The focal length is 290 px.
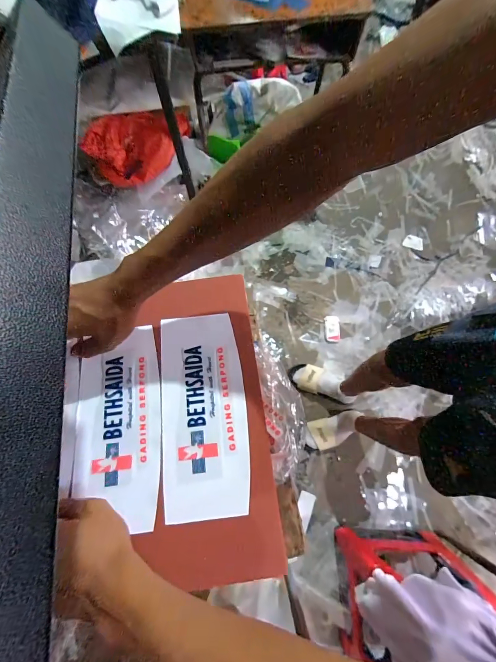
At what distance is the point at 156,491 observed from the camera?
0.352m

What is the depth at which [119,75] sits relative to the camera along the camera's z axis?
996mm

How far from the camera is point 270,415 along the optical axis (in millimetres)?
459

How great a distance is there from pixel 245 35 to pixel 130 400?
1.117 m

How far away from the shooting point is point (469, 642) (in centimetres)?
55.9

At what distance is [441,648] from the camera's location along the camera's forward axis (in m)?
0.561

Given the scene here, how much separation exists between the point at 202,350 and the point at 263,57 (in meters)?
1.128

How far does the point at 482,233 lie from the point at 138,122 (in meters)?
1.612

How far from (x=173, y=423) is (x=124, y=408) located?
0.227 feet

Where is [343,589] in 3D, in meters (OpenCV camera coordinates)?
(0.318, 0.860, 0.980)

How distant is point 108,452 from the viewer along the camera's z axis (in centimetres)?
37.1

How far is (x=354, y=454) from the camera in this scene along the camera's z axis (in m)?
1.111

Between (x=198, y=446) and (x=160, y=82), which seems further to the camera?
(x=160, y=82)

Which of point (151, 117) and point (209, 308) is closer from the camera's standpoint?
point (209, 308)

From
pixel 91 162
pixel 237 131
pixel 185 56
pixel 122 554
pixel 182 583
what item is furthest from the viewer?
pixel 237 131

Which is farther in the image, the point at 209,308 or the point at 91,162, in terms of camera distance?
the point at 91,162

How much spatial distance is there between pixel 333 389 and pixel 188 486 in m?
0.871

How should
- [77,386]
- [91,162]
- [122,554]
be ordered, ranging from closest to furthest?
1. [122,554]
2. [77,386]
3. [91,162]

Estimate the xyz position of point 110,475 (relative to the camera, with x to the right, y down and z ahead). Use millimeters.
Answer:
(-169, 178, 362)

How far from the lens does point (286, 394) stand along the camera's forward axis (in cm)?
47.2

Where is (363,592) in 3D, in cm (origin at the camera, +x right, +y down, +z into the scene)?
(29.8, 67.6, 76.3)

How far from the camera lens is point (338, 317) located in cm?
128.8

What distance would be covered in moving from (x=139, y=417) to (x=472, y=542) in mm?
1293
